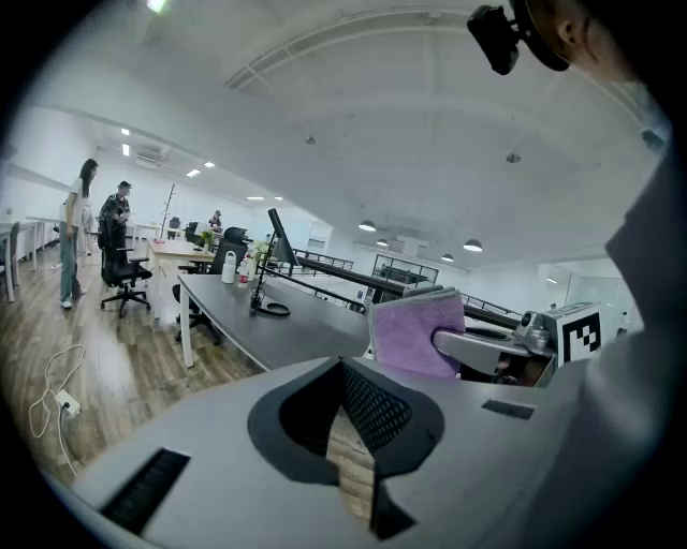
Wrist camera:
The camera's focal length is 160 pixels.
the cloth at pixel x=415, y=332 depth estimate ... 17.8 centimetres
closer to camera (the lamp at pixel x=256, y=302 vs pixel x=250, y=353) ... pixel x=250, y=353
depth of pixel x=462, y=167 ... 240.6 centimetres
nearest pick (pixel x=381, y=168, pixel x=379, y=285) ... pixel x=379, y=285
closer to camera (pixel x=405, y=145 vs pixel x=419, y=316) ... pixel x=419, y=316
